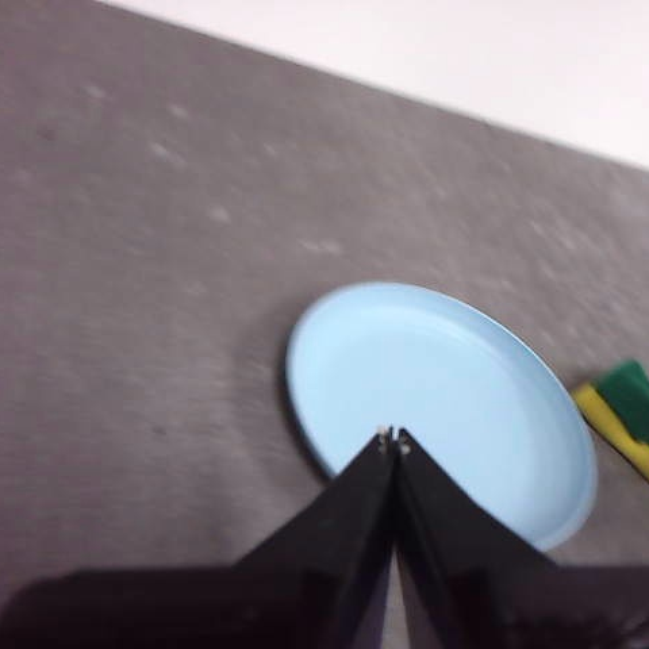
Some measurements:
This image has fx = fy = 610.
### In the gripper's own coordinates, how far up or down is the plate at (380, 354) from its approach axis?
Down 0.09 m.

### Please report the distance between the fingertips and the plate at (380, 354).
Roughly 0.27 m.

